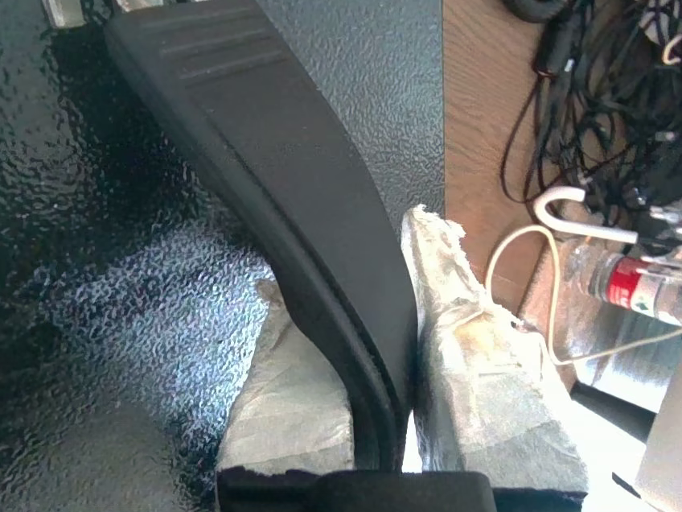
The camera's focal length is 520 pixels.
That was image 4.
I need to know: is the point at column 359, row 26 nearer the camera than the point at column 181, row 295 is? no
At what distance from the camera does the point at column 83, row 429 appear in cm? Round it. 19 centimetres
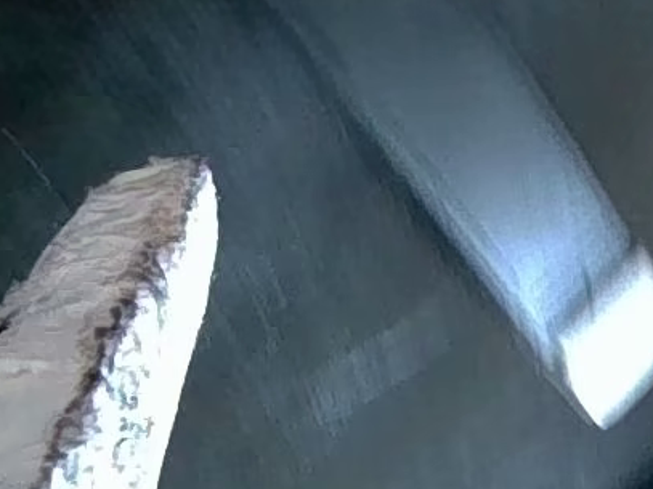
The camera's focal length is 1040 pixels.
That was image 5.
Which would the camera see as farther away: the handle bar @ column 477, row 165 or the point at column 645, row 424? the point at column 645, row 424
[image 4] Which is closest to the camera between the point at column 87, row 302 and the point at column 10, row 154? the point at column 10, row 154
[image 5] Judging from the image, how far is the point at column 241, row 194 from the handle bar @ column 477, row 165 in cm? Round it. 4 centimetres
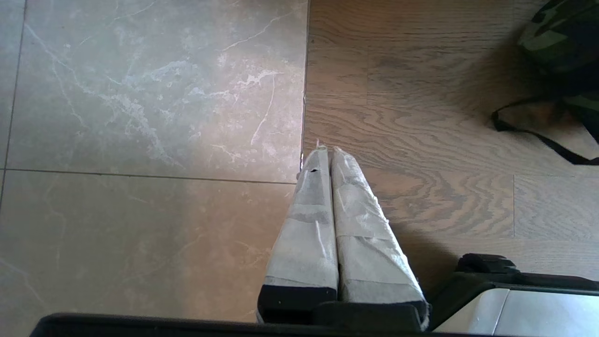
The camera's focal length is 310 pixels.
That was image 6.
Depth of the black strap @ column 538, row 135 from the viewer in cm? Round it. 62 centimetres
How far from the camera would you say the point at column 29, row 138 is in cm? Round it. 61 centimetres
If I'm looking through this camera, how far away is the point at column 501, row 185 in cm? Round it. 62 centimetres
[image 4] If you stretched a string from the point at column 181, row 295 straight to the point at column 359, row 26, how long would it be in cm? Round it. 14 centimetres
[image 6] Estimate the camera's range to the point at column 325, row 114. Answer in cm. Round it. 62 centimetres
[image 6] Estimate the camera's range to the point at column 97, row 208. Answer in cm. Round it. 60 centimetres
